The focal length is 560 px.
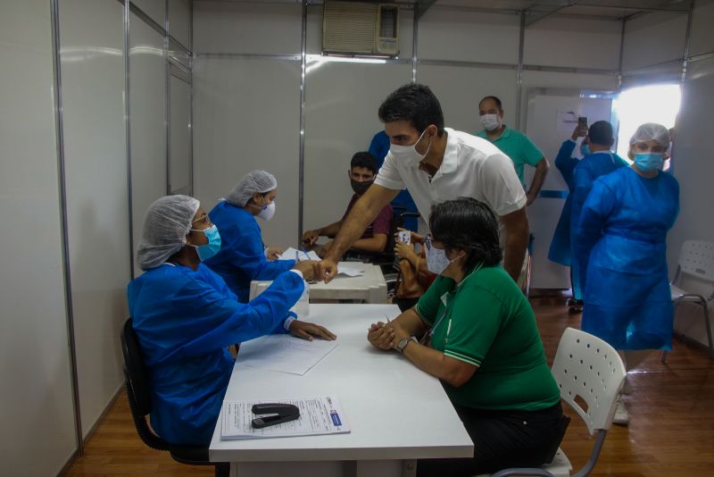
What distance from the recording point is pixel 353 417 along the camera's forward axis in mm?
1348

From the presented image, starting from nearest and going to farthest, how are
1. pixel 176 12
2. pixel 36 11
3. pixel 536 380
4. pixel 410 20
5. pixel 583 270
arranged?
pixel 536 380 → pixel 36 11 → pixel 583 270 → pixel 176 12 → pixel 410 20

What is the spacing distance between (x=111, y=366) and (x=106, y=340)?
7.0 inches

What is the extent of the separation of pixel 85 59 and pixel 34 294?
1.08m

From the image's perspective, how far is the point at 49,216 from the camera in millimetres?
2193

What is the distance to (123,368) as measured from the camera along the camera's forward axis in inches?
63.9

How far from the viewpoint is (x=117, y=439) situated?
8.73 ft

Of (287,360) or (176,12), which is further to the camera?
(176,12)

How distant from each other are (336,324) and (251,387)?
0.60 metres

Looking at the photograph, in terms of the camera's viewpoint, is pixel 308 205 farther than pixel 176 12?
Yes

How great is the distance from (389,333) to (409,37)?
152 inches

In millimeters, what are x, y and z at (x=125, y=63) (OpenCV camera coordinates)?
(-1234, -930, 2998)

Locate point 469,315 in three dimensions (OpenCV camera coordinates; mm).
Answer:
(308, 211, 1535)

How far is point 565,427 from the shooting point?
1623 millimetres

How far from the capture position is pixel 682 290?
407 centimetres

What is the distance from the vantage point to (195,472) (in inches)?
95.7

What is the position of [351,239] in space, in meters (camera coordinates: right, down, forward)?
(-0.03, 0.01, 2.48)

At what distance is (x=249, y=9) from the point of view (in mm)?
4859

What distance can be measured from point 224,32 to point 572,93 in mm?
3205

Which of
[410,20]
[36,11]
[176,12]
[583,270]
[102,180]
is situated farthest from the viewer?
[410,20]

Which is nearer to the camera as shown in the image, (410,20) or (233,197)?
(233,197)

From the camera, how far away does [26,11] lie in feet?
6.51

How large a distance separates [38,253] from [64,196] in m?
0.31
